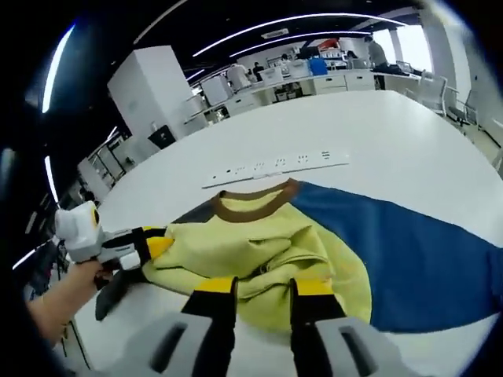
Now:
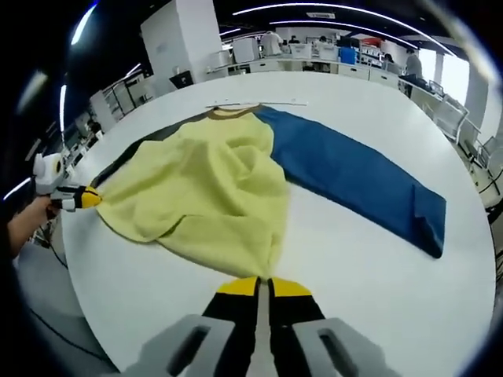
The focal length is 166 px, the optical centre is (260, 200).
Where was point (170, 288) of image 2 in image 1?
out of view
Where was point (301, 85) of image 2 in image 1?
[310, 123]
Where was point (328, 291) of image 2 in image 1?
out of view
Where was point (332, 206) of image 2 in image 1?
out of view
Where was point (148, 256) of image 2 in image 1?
out of view
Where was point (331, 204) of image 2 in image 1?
out of view
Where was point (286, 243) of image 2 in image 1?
out of view
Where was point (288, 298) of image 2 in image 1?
on the gripper
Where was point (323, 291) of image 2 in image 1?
out of view
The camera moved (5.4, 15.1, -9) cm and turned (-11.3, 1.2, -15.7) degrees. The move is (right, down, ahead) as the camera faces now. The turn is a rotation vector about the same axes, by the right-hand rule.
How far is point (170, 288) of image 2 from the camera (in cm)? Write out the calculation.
In image 1: out of view, so can't triangulate
Depth by eye ≈ 12.2 cm
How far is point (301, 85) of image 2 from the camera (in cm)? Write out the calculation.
In image 1: (310, 123)
Lens distortion: too large to triangulate
Depth by eye ≈ 46.0 cm
